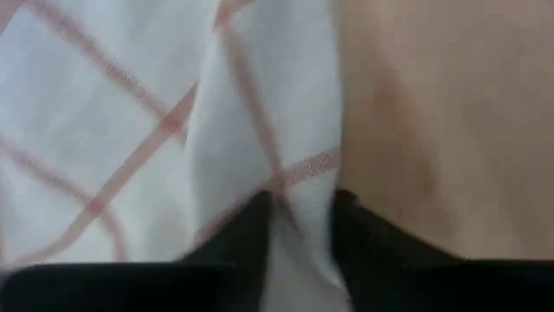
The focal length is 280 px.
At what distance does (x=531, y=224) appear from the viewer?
0.292ft

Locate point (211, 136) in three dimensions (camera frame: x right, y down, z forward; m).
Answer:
(-0.025, -0.008, 0.110)

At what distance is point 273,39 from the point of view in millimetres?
102

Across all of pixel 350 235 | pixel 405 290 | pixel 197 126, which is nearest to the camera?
pixel 405 290

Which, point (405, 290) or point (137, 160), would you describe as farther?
point (137, 160)

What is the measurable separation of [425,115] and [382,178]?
25mm

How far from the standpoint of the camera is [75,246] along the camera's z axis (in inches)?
5.45

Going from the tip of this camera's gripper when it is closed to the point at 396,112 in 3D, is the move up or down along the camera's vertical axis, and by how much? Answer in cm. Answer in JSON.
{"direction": "up", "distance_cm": 3.4}

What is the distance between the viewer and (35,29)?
0.123 meters

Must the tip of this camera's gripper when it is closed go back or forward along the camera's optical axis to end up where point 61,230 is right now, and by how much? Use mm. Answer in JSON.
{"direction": "forward", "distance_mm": 30}

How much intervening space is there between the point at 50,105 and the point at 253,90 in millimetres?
99

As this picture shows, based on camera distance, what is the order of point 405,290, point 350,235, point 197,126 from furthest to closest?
point 197,126
point 350,235
point 405,290

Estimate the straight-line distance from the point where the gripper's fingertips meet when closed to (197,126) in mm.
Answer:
52

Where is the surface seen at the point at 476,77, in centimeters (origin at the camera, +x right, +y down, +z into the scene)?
(6.2, -2.5, 8.6)

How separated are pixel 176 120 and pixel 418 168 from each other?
0.312 feet

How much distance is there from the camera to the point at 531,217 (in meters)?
0.089

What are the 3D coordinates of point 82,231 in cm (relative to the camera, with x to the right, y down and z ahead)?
(-9.5, 3.7, 13.7)

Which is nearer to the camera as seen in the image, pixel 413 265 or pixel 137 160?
pixel 413 265

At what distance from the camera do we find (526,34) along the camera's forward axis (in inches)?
3.21

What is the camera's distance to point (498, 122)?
0.086m

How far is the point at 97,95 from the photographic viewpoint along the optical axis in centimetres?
12.3

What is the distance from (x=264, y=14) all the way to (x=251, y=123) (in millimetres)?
39

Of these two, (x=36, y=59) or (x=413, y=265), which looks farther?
(x=36, y=59)

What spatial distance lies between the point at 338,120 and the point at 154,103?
0.077 m

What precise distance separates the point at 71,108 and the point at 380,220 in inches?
5.42

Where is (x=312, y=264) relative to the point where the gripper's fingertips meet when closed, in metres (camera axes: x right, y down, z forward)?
(0.004, 0.023, 0.000)

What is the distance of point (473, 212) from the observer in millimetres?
92
